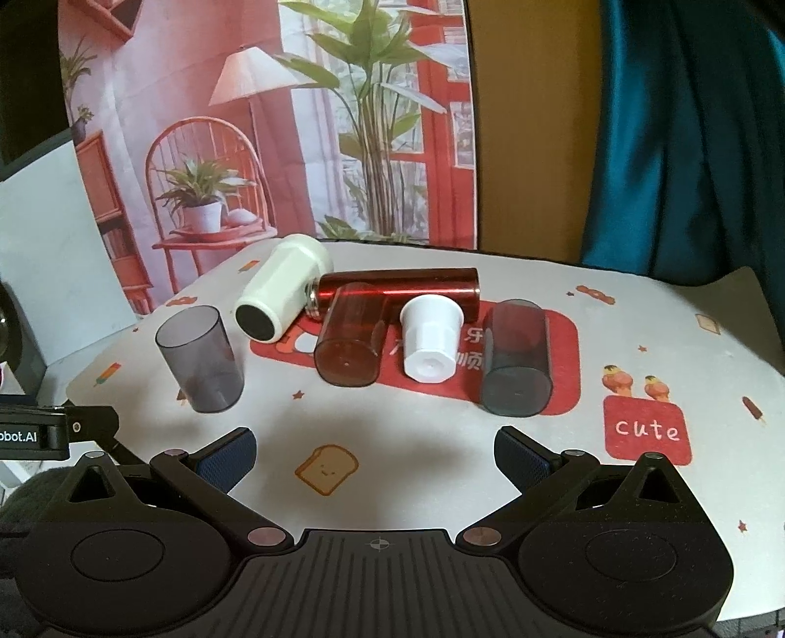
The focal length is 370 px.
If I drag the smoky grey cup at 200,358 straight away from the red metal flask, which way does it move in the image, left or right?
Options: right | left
left

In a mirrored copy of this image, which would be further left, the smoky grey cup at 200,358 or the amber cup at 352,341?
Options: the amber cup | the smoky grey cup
the amber cup

